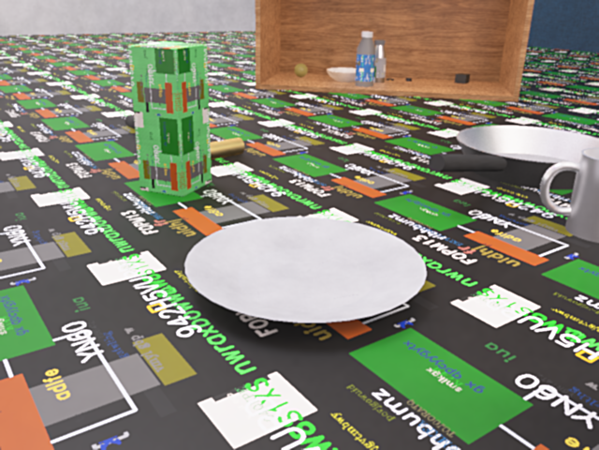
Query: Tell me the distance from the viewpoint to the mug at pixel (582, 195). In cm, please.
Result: Around 64.4 centimeters.
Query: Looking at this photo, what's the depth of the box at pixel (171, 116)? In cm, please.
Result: Around 71.9 centimeters.
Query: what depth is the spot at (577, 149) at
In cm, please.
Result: Around 94.5 centimeters.
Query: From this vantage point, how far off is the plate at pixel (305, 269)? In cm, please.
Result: Around 55.6 centimeters.
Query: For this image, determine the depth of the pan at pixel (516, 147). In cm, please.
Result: Around 99.3 centimeters.
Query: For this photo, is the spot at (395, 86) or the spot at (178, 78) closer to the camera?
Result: The spot at (178, 78).
